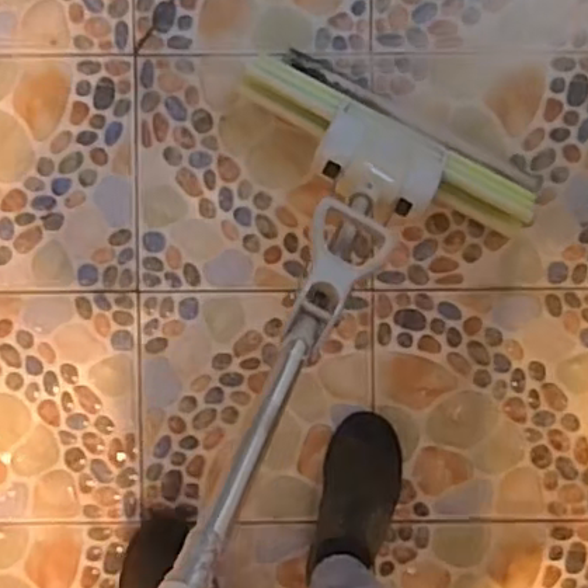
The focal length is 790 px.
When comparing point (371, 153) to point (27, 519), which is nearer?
point (371, 153)

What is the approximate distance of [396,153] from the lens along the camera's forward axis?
0.892 m

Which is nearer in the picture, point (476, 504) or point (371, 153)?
point (371, 153)

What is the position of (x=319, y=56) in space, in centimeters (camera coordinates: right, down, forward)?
(3.3, -30.4, 97.8)

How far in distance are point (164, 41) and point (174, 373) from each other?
0.424 metres

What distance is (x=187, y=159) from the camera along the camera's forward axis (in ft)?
3.253

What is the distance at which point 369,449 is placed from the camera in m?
0.963

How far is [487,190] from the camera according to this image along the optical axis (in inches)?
35.92

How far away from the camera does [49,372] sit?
3.393 feet

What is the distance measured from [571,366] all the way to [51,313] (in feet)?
2.212

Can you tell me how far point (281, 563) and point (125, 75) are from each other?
660mm

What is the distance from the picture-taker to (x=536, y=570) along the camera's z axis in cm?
104.2

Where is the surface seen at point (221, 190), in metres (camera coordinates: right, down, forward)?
(-0.091, -0.135, 0.995)

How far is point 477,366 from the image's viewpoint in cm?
101.1

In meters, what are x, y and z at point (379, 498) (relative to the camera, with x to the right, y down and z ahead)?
(0.106, 0.245, 0.972)

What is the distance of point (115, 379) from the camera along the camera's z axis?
1030mm

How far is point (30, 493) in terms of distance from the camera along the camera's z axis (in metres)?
1.053

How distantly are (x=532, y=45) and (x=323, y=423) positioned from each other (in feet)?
1.806

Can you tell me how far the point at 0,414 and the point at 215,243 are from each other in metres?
0.355

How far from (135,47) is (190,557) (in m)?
0.662
